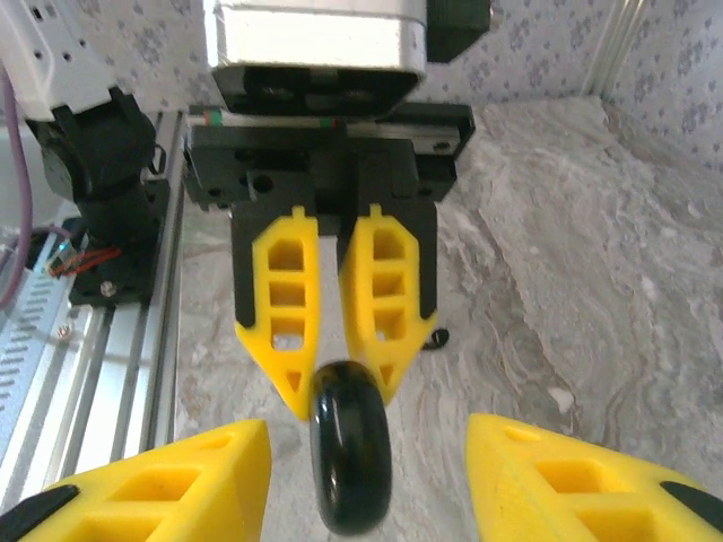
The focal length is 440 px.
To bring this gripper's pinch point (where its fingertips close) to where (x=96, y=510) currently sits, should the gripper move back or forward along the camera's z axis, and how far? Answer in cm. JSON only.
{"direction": "back", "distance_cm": 3.5}

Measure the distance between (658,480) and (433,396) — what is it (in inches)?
11.34

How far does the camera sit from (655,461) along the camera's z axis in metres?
0.31

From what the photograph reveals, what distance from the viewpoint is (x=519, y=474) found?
0.216ft

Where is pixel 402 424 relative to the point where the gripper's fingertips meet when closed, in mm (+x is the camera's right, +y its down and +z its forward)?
(28, 78, 233)

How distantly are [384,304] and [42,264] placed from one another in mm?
434

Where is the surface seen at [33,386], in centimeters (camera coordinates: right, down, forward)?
(-25.7, 9.0, 33.9)

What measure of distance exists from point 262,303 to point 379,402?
0.04 metres

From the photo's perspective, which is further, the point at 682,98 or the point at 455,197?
the point at 682,98

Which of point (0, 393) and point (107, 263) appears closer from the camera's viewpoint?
point (0, 393)

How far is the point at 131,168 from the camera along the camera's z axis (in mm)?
399

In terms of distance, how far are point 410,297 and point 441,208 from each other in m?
0.40

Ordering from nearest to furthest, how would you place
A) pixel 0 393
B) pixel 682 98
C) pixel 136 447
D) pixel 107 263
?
pixel 136 447 → pixel 0 393 → pixel 107 263 → pixel 682 98

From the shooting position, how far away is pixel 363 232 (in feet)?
0.45

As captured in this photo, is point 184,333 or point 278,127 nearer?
point 278,127

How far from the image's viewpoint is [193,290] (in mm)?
417

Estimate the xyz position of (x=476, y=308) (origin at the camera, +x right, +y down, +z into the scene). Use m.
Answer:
(0.104, 0.036, 0.410)

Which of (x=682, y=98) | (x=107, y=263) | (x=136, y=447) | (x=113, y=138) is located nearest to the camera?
(x=136, y=447)

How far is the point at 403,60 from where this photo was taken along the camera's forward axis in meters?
0.09

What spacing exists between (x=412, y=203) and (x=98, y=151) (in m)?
0.34

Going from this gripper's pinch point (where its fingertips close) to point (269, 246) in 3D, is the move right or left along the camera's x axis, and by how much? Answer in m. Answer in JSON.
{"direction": "left", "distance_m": 0.028}

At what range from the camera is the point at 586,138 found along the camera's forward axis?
2.174 ft

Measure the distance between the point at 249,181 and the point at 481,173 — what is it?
499mm

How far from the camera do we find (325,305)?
40.8 cm

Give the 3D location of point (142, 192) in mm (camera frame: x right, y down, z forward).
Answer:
(-218, -77, 433)

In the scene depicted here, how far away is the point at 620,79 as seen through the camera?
0.75 metres

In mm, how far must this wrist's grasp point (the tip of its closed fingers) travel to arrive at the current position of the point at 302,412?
35
